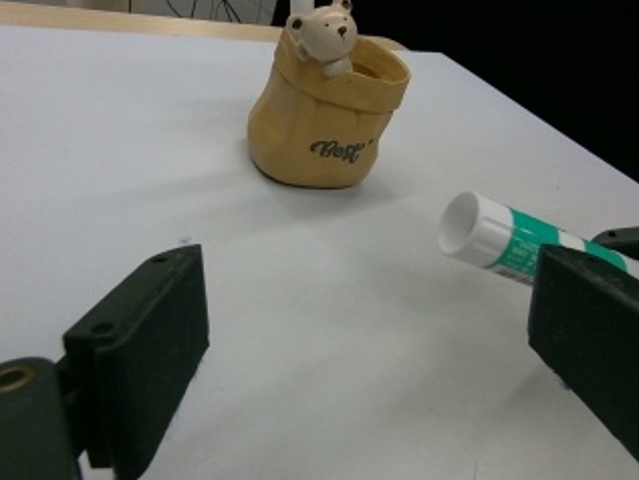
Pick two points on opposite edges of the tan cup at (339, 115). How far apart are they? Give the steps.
Physical span ≈ 7.1 cm
Edges: (266, 87), (381, 132)
Apparent span = √((381 − 266)² + (132 − 87)²) = 123 px
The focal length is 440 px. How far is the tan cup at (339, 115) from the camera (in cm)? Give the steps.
Depth = focal length × physical span ÷ apparent span = 440 × 7.1 ÷ 123 = 25.4 cm
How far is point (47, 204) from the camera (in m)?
0.199
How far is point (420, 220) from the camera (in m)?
0.290
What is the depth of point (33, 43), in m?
0.297
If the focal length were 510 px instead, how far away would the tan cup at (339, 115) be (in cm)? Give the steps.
Depth = focal length × physical span ÷ apparent span = 510 × 7.1 ÷ 123 = 29.4 cm
